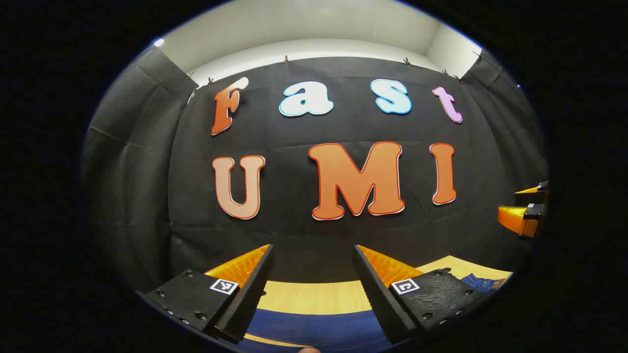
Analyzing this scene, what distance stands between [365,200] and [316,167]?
9.59 inches

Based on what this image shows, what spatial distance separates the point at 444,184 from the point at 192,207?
1281 mm

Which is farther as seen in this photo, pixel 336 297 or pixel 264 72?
pixel 264 72

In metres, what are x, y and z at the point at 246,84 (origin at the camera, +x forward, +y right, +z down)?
(0.691, -0.390, -0.634)

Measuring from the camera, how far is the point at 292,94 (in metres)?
0.654

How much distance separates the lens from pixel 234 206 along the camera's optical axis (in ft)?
2.199

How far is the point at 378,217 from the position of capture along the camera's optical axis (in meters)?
0.584

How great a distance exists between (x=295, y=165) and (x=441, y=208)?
70.8 centimetres

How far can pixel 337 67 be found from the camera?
2.102 feet

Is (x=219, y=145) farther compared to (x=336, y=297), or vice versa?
(x=219, y=145)

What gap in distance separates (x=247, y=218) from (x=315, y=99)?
703 mm

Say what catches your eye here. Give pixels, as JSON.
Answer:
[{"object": "jeans", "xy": [314, 326]}]

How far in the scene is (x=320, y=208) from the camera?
1.960 ft

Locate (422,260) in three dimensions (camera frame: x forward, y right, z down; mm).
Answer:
(528, 526, 441)

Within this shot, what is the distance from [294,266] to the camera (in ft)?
2.110

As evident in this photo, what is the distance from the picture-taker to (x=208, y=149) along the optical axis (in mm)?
692

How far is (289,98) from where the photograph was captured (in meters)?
0.648
